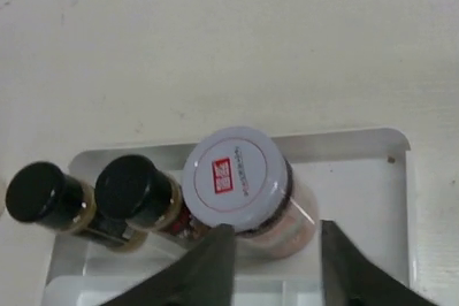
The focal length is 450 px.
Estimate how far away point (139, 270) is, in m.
0.358
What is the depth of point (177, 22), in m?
0.447
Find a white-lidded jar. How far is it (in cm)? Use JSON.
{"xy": [239, 184], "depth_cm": 25.4}
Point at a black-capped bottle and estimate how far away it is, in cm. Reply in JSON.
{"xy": [48, 198], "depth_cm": 27.3}
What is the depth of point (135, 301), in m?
0.084
